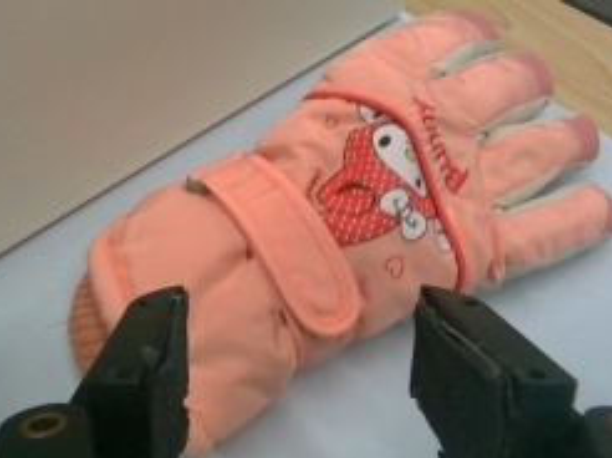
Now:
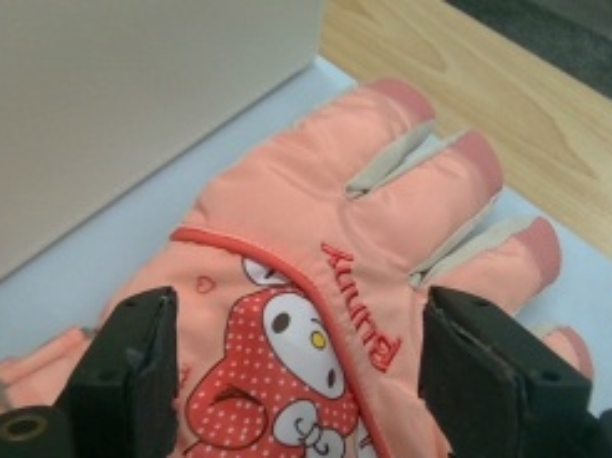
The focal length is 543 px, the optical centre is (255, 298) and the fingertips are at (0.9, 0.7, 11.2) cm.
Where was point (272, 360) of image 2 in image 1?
[378, 163]
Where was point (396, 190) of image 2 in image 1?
[468, 75]
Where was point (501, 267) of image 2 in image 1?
[548, 136]
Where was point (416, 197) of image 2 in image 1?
[483, 81]
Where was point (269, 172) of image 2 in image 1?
[376, 56]
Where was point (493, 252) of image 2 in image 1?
[542, 127]
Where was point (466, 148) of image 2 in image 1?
[523, 58]
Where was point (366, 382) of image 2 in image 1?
[442, 196]
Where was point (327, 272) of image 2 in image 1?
[417, 115]
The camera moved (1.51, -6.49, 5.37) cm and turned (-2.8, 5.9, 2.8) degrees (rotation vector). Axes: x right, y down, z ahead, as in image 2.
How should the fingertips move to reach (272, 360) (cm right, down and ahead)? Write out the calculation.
Match in image 1: (378, 163)
Lens distortion: small
With the camera's turn undone = (378, 163) rotated by (2.8, -5.9, -2.8) degrees = (314, 133)
Parallax in y = 133 - 360 = -227 px
Pixels from centre = 133 - 298 = -165 px
Depth = (focal length * move down - pixels from centre * move ahead) / parallax = (543 * (-6.49) - (-165) * 5.37) / (-227) = (-3524.07 - (-886.05)) / (-227) = -2638.02 / (-227) = 11.6 cm
Right of the camera = (x - centre x) * depth / focal length = (272 - 255) * 11.6 / 543 = 0.4 cm
Down from the camera = (y - centre y) * depth / focal length = (360 - 298) * 11.6 / 543 = 1.3 cm
Offset = (right, down, depth) - fingertips = (0.4, 1.3, 11.6) - (0.9, 0.7, 11.2) = (-0.5, 0.6, 0.4) cm
Would closing now pinch that exact spot? yes
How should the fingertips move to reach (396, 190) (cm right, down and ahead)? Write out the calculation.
Match in image 1: (468, 75)
Lens distortion: small
With the camera's turn undone = (468, 75) rotated by (2.8, -5.9, -2.8) degrees = (398, 43)
Parallax in y = 43 - 190 = -147 px
Pixels from centre = 43 - 298 = -255 px
Depth = (focal length * move down - pixels from centre * move ahead) / parallax = (543 * (-6.49) - (-255) * 5.37) / (-147) = (-3524.07 - (-1369.35)) / (-147) = -2154.72 / (-147) = 14.7 cm
Right of the camera = (x - centre x) * depth / focal length = (396 - 255) * 14.7 / 543 = 3.8 cm
Down from the camera = (y - centre y) * depth / focal length = (190 - 298) * 14.7 / 543 = -2.9 cm
Offset = (right, down, depth) - fingertips = (3.8, -2.9, 14.7) - (0.9, 0.7, 11.2) = (2.9, -3.6, 3.5) cm
Would closing now pinch that exact spot? no
